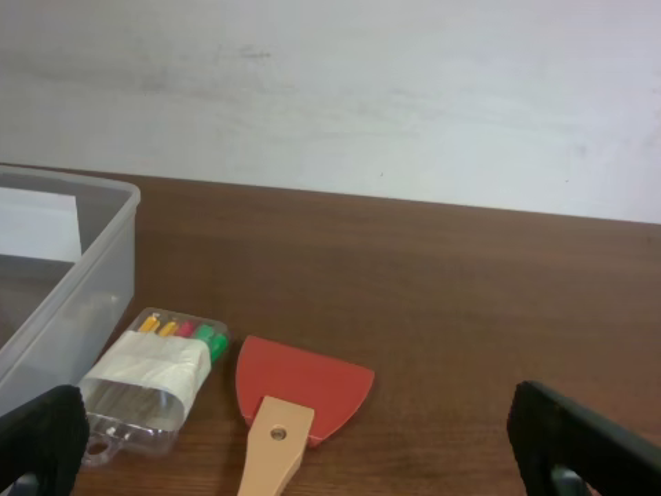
For my depth test, please say which of the spot at pixel 544,167 and the spot at pixel 73,64 is the farther object. Answer: The spot at pixel 544,167 is more distant.
Does the spot at pixel 320,219 sit beyond the 320 mm mark from the camera? Answer: yes
Tell me the distance from the viewpoint to the spot at pixel 607,251. No need to be exact. Answer: The depth is 596 mm.
need distance the spot at pixel 302,104 to the spot at pixel 135,429
No need to be exact. Answer: Roughly 441 mm.
Estimate how far the spot at pixel 544,167 lies from the spot at pixel 320,219 in the physical scene. No need to be exact. Answer: The distance is about 334 mm.
Can you tell how far the spot at pixel 486,368 is from the camera? No need to be exact. Answer: About 371 mm from the camera.
